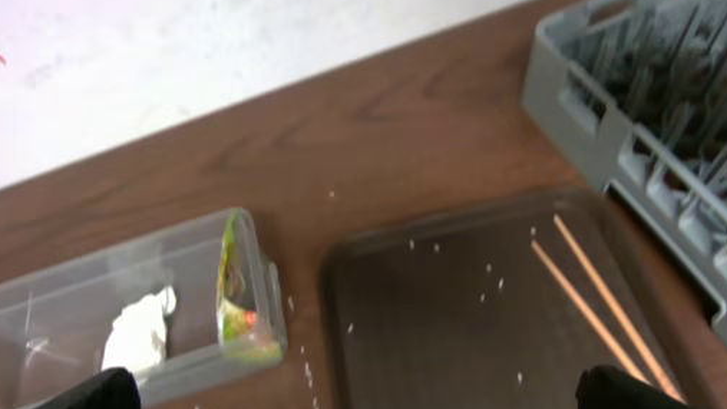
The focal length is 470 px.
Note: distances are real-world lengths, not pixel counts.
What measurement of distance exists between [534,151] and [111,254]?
0.452m

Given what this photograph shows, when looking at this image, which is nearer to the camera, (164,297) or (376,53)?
(164,297)

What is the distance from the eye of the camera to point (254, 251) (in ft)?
1.336

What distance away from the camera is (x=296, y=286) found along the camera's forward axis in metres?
0.485

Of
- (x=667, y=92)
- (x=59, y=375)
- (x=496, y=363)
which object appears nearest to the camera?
(x=496, y=363)

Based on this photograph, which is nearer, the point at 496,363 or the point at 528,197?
the point at 496,363

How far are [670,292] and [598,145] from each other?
0.491 ft

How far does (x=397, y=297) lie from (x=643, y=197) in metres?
0.243

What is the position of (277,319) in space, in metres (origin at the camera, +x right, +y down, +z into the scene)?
(-0.080, 0.107, 0.431)

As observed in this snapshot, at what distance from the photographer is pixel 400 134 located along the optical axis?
22.64 inches

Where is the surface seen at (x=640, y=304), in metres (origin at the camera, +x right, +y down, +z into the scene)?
(0.248, 0.090, 0.412)

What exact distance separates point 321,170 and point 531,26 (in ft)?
1.144

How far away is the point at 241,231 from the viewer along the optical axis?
1.360 ft

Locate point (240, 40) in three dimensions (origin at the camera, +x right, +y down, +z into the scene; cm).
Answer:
(-15.5, -20.5, 59.2)

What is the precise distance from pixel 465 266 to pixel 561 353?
11.7 centimetres

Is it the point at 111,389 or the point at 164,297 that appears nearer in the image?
the point at 111,389

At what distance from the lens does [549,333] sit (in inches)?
16.21

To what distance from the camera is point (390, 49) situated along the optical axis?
66.5 centimetres

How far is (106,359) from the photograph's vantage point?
0.460 metres

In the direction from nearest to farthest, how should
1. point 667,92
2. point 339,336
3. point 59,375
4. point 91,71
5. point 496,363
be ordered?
point 496,363, point 339,336, point 59,375, point 667,92, point 91,71

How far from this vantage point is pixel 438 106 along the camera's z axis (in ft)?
1.933

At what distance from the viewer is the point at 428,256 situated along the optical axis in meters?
0.476

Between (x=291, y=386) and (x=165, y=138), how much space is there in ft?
1.308
